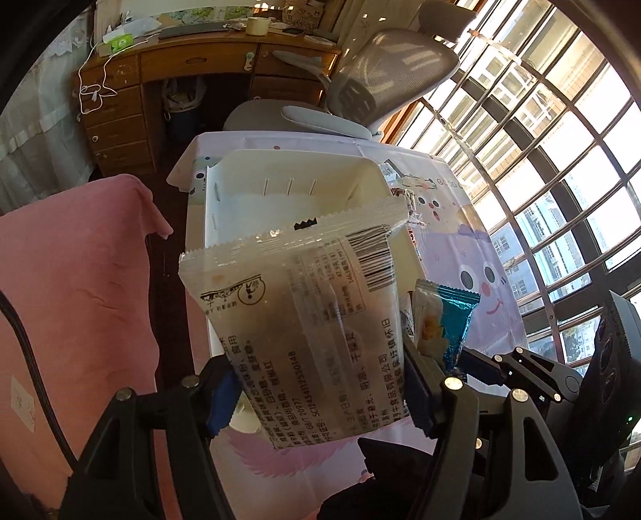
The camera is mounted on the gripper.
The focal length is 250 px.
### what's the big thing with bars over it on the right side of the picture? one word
window

### Where along the depth axis is the point at (482,217), counting from the camera? [centimetres] A rough figure will do. Reply in plain English.
The point at (482,217) sits 64 cm from the camera.

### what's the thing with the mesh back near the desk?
it's a grey office chair.

### Find the distance between the point at (106,271) and the camera. [centimetres] A rough figure will do. Reply in plain English.
The point at (106,271) sits 36 cm from the camera.

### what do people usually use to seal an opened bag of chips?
a bag clip

### Depth comparison between the spot @ (224,208) and the spot @ (480,272): which is farther? Reply in plain English.
Seen from the camera, of the spot @ (224,208) and the spot @ (480,272) the further one is the spot @ (480,272).

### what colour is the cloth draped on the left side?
salmon pink

